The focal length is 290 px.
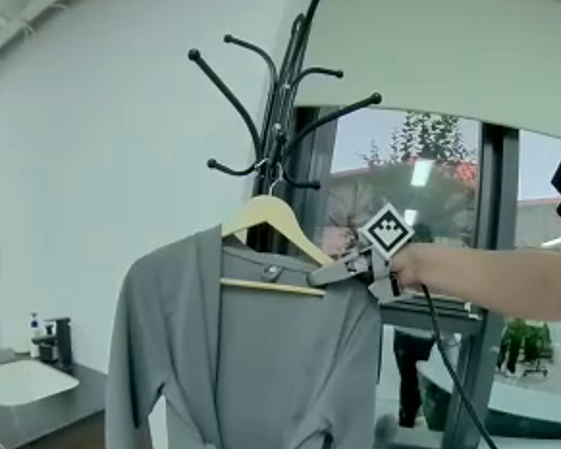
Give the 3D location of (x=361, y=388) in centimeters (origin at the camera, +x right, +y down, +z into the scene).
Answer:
(13.9, 29.5, 45.7)

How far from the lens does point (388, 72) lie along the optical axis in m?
0.983

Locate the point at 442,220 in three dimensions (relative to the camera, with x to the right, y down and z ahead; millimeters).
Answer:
(541, -38, 910)

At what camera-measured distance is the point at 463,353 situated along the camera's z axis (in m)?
0.769

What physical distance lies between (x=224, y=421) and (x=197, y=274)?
0.882 ft

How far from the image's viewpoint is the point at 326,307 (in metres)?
0.485

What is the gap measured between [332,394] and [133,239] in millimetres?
850

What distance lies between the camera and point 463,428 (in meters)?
0.670

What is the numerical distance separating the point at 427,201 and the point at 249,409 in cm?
85.9

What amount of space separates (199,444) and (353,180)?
937mm

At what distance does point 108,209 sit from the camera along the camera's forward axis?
1.090 metres

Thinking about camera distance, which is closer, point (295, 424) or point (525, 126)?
point (295, 424)

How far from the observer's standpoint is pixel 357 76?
1021 mm

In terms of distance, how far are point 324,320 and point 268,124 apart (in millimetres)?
402

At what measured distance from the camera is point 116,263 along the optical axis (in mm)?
1024

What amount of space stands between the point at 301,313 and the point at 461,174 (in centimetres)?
80.4

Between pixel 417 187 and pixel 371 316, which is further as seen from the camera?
pixel 417 187

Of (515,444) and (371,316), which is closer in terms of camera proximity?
(371,316)

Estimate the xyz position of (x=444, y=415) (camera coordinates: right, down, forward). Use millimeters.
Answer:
(582, 678, 785)

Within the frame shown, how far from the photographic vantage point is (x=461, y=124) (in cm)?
94.9

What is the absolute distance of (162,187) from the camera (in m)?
1.004
